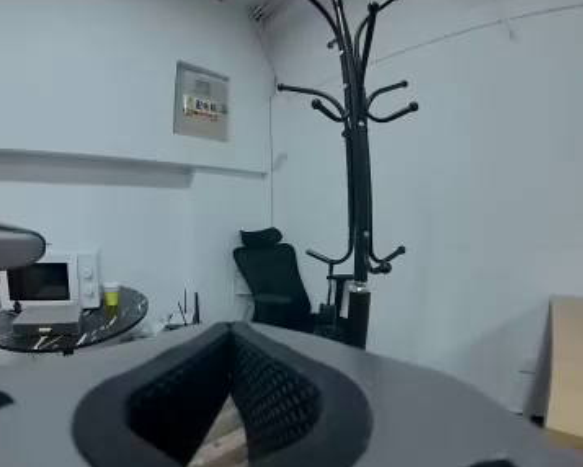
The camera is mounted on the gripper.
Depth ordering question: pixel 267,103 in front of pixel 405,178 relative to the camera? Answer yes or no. no
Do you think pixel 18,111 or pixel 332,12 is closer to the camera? pixel 18,111
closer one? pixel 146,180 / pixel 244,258 pixel 146,180
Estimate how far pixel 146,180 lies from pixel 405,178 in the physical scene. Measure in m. ~1.60 m
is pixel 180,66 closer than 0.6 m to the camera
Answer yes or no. no
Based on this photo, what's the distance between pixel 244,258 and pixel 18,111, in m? ~1.65 m
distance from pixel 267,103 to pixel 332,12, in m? ~0.93 m
